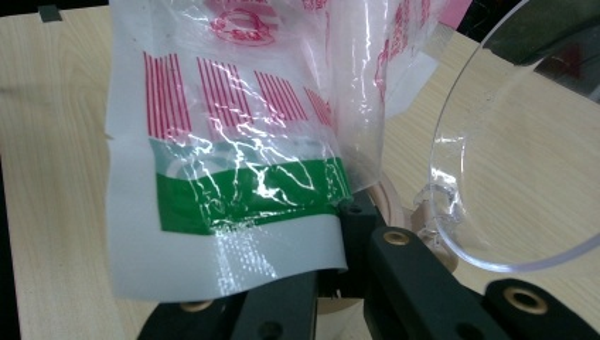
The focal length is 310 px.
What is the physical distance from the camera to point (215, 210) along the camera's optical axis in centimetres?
6.9

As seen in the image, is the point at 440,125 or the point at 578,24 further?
the point at 440,125

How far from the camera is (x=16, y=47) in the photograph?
335 millimetres

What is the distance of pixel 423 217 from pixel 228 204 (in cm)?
8.0

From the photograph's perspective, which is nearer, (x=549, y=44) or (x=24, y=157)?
(x=549, y=44)

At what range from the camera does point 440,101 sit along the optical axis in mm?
355

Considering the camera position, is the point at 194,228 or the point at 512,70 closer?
the point at 194,228

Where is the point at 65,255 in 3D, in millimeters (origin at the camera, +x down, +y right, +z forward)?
(54, -148, 193)

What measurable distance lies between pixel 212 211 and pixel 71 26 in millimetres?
449

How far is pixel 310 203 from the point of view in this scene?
0.077 meters

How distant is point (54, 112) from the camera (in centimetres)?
27.6

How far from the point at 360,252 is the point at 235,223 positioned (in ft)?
0.107

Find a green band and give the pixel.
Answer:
[255, 194]

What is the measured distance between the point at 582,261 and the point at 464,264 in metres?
0.178

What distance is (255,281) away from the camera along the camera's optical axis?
0.207 ft

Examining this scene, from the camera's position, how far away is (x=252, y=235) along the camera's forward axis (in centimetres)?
6.8

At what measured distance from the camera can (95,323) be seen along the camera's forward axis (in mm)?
169

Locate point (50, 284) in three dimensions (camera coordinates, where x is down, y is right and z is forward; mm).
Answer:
(68, -147, 180)
